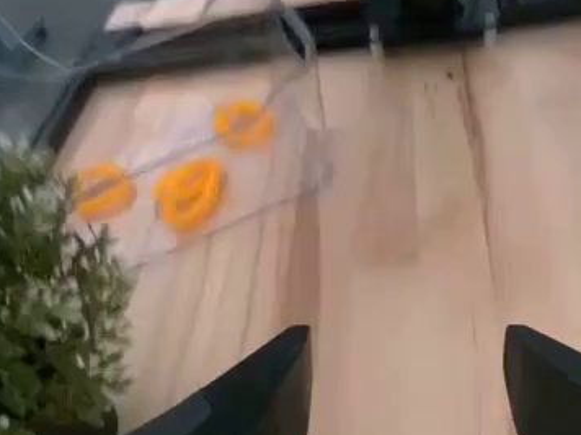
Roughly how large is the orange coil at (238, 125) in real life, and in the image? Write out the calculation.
True size ≈ 5.5 cm
Endpoints: (216, 125), (274, 125)
Apparent size = 274 − 216 = 58 px
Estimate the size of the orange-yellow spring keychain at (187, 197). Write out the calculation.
True size ≈ 5.5 cm
Endpoints: (160, 210), (223, 182)
Apparent size = √((223 − 160)² + (210 − 182)²) = 69 px
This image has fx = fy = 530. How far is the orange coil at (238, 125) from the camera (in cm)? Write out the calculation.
Distance from the camera = focal length × true size ÷ apparent size = 530 × 5.5 ÷ 58 = 50.3 cm
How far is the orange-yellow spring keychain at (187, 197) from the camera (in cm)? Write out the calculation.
Distance from the camera = focal length × true size ÷ apparent size = 530 × 5.5 ÷ 69 = 42.2 cm
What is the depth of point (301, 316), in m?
0.347
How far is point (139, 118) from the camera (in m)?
0.515
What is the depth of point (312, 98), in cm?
48.8
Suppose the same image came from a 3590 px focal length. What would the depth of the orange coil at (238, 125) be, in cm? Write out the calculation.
Distance from the camera = focal length × true size ÷ apparent size = 3590 × 5.5 ÷ 58 = 340.4 cm
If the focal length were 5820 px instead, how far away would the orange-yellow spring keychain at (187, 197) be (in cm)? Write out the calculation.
Distance from the camera = focal length × true size ÷ apparent size = 5820 × 5.5 ÷ 69 = 463.9 cm
